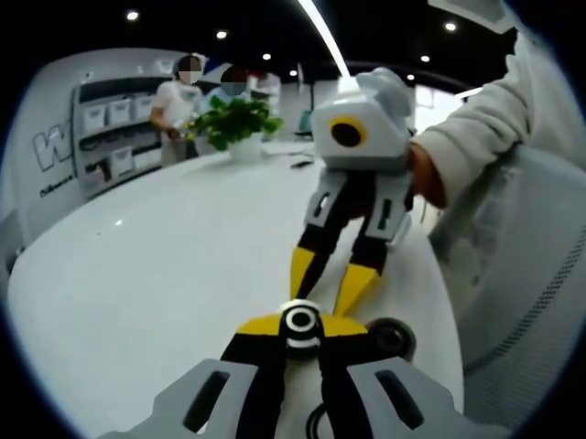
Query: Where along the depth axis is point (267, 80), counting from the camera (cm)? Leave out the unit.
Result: 323.3
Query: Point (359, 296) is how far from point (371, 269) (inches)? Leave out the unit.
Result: 0.8
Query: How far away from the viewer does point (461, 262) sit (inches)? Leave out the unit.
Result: 7.3
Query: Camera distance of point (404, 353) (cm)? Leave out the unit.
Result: 9.1
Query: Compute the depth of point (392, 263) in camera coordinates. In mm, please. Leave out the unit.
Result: 197
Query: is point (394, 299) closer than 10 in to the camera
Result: Yes.
